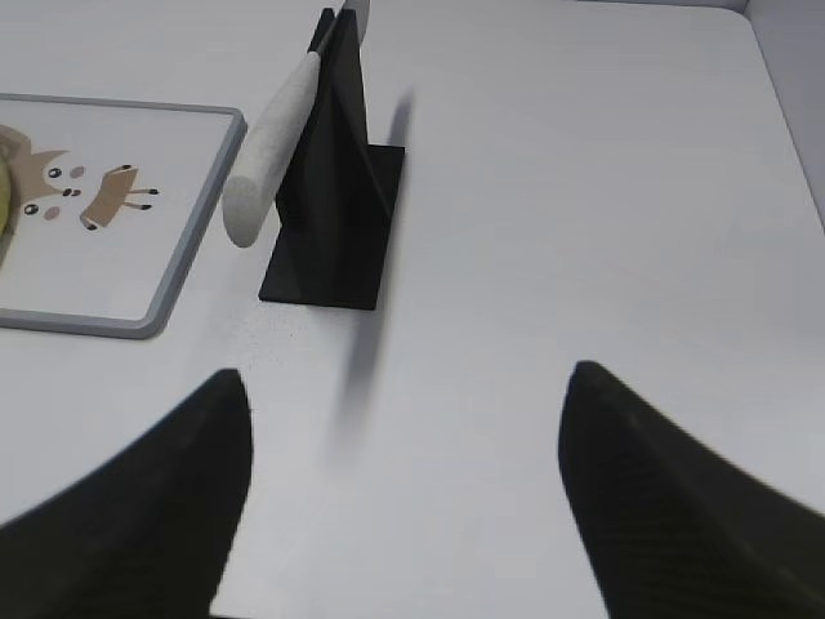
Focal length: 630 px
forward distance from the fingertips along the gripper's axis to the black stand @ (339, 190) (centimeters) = 29.5
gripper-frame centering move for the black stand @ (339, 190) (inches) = 1.5 left / 1.5 down
